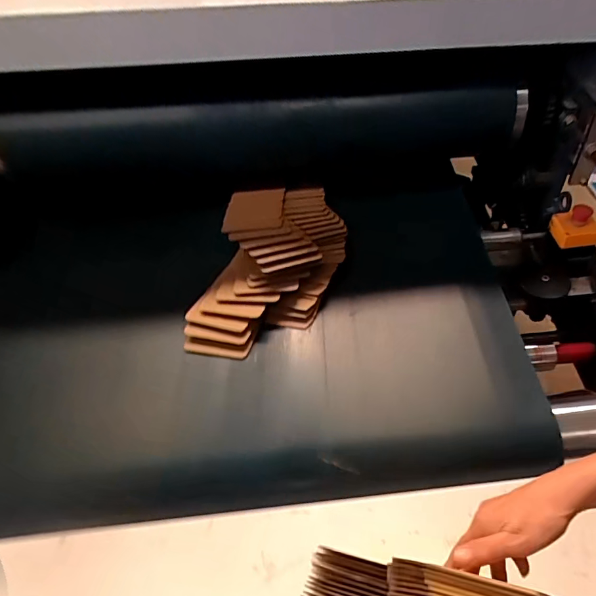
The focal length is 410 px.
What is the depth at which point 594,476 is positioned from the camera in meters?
0.303

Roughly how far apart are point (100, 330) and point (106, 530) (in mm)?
387

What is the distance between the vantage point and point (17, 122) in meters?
0.977

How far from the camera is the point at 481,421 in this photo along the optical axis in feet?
1.999

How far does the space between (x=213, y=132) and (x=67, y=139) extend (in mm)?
290

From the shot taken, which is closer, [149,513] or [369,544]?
[369,544]

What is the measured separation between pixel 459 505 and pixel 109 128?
37.80 inches

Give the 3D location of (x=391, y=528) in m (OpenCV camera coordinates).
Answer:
(0.125, 0.311, 0.502)

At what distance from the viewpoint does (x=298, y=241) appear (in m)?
0.835

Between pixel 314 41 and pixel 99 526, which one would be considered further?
pixel 314 41

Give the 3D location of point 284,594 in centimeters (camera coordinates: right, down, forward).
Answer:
(-1.8, 37.6, 48.2)

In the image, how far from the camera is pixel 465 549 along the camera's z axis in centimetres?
31.0

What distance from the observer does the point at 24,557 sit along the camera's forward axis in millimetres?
571

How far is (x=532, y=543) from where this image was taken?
0.292 m

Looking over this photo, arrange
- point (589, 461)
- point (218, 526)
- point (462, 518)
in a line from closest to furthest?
point (589, 461), point (462, 518), point (218, 526)

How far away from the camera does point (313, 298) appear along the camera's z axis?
30.65 inches

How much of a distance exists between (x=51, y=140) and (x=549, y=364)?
1102 mm

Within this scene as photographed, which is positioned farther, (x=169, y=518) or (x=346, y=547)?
(x=169, y=518)

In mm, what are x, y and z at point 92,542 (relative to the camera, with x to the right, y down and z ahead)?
(-272, 333, 569)

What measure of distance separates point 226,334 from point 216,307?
5.6cm

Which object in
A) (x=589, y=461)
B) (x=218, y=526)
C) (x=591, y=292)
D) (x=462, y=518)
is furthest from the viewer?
(x=591, y=292)

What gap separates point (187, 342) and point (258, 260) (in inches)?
7.47

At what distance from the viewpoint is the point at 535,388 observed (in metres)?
0.632
